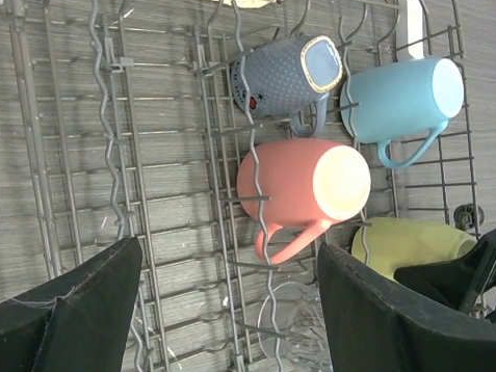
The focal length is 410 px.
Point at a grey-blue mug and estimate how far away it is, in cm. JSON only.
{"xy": [292, 73], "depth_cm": 32.7}
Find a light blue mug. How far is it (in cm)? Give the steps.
Pixel: (408, 97)
Endpoints: (362, 142), (438, 58)
Size in pixels = sqrt((438 - 362)^2 + (142 - 58)^2) = 113 px
Physical size: about 11.6 cm
Depth = focal length * physical size / size in pixels = 410 * 11.6 / 113 = 42.1 cm
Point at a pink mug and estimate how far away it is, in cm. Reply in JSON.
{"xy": [315, 180], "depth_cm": 30.2}
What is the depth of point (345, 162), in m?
0.313
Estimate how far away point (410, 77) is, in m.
0.397
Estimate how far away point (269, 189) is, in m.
0.337
